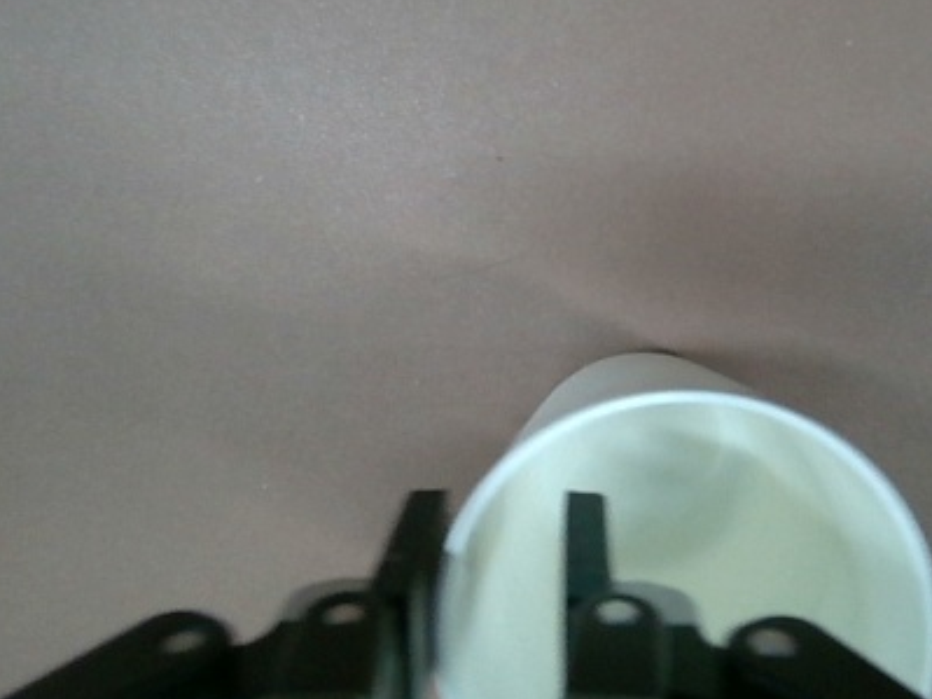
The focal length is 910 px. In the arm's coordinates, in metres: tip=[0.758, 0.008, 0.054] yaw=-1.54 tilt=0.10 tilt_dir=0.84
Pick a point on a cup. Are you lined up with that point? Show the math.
Cup: pixel (741, 506)
Where the gripper would land: (506, 563)
Gap right in the picture ≈ 0.048 m
Gap up in the picture ≈ 0.001 m
Picture right, in the arm's axes = (cos(yaw), sin(yaw)) = (cos(-1.54), sin(-1.54)) = (0.031, -1.000)
Picture up, in the arm's axes = (-sin(yaw), cos(yaw)) = (1.000, 0.031)
Move = gap right × picture right + gap up × picture up = 0.048 × (0.031, -1.000) + 0.001 × (1.000, 0.031) = (0.002, -0.048) m
Goal = tip + move = (0.758, 0.008) + (0.002, -0.048) = (0.760, -0.040) m
Distance to move = √(0.002² + (-0.048)²) = 0.048 m
Lined up (within 0.02 m)? 0.048 ≥ 0.02, so no
